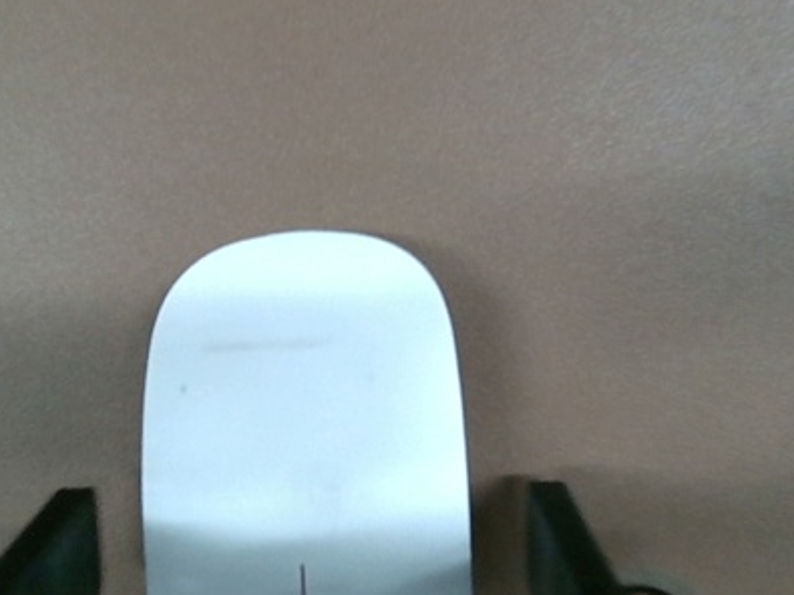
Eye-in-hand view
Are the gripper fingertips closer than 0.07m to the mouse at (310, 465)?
Yes
